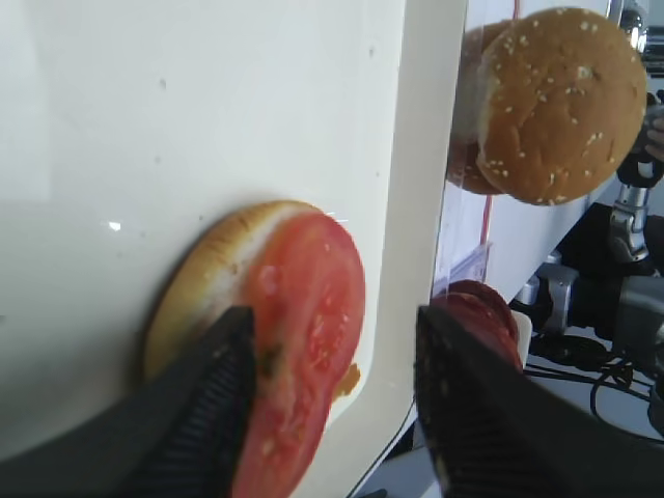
Vertical offset of the red tomato slice at (305,284) w.r.t. gripper axis, end-effector frame. Give it in centimeters. Number only. Count up as positive.
0.1
What's the horizontal offset of the red tomato slice at (305,284) from the tool tip in this view? Give it in centimeters. Number only. Use signs: + is right.
-0.9
Estimate how far from the lens the red tomato slice at (305,284) is. Give it in centimeters. Number only.
14.5
